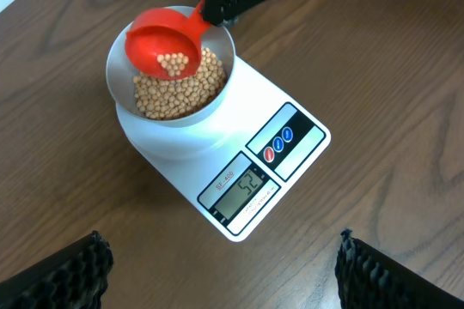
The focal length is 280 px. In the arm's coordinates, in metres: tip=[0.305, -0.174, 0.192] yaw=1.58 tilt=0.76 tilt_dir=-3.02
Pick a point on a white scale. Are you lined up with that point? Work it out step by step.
White scale: pixel (234, 159)
Going straight down, the gripper lands at: (244, 244)
Error right in the image ≈ -0.009 m
Error up in the image ≈ 0.084 m
Image right, in the arm's axes = (cos(yaw), sin(yaw)) = (cos(1.58), sin(1.58)) = (-0.009, 1.000)
Image up, in the arm's axes = (-sin(yaw), cos(yaw)) = (-1.000, -0.009)
Move = error right · image right + error up · image up = -0.009 · (-0.009, 1.000) + 0.084 · (-1.000, -0.009) = (-0.084, -0.010) m
Target = tip + move = (0.305, -0.174) + (-0.084, -0.010) = (0.221, -0.184) m
Distance to move = √((-0.084)² + (-0.010)²) = 0.085 m
Lined up (within 0.02 m)? 0.085 ≥ 0.02, so no
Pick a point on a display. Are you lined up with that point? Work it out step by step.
Display: pixel (245, 187)
Going straight down, the gripper lands at: (244, 244)
Error right in the image ≈ 0.002 m
Error up in the image ≈ 0.055 m
Image right, in the arm's axes = (cos(yaw), sin(yaw)) = (cos(1.58), sin(1.58)) = (-0.009, 1.000)
Image up, in the arm's axes = (-sin(yaw), cos(yaw)) = (-1.000, -0.009)
Move = error right · image right + error up · image up = 0.002 · (-0.009, 1.000) + 0.055 · (-1.000, -0.009) = (-0.055, 0.002) m
Target = tip + move = (0.305, -0.174) + (-0.055, 0.002) = (0.250, -0.172) m
Distance to move = √((-0.055)² + 0.002²) = 0.055 m
Lined up (within 0.02 m)? 0.055 ≥ 0.02, so no
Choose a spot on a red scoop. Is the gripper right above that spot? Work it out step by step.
Red scoop: pixel (163, 33)
Going straight down, the gripper lands at: (244, 244)
Error right in the image ≈ -0.059 m
Error up in the image ≈ 0.164 m
Image right, in the arm's axes = (cos(yaw), sin(yaw)) = (cos(1.58), sin(1.58)) = (-0.009, 1.000)
Image up, in the arm's axes = (-sin(yaw), cos(yaw)) = (-1.000, -0.009)
Move = error right · image right + error up · image up = -0.059 · (-0.009, 1.000) + 0.164 · (-1.000, -0.009) = (-0.163, -0.060) m
Target = tip + move = (0.305, -0.174) + (-0.163, -0.060) = (0.142, -0.234) m
Distance to move = √((-0.163)² + (-0.060)²) = 0.174 m
Lined up (within 0.02 m)? 0.174 ≥ 0.02, so no
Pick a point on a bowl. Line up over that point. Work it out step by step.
Bowl: pixel (121, 71)
Going straight down, the gripper lands at: (244, 244)
Error right in the image ≈ -0.115 m
Error up in the image ≈ 0.158 m
Image right, in the arm's axes = (cos(yaw), sin(yaw)) = (cos(1.58), sin(1.58)) = (-0.009, 1.000)
Image up, in the arm's axes = (-sin(yaw), cos(yaw)) = (-1.000, -0.009)
Move = error right · image right + error up · image up = -0.115 · (-0.009, 1.000) + 0.158 · (-1.000, -0.009) = (-0.157, -0.116) m
Target = tip + move = (0.305, -0.174) + (-0.157, -0.116) = (0.148, -0.290) m
Distance to move = √((-0.157)² + (-0.116)²) = 0.195 m
Already lined up (within 0.02 m)? 0.195 ≥ 0.02, so no
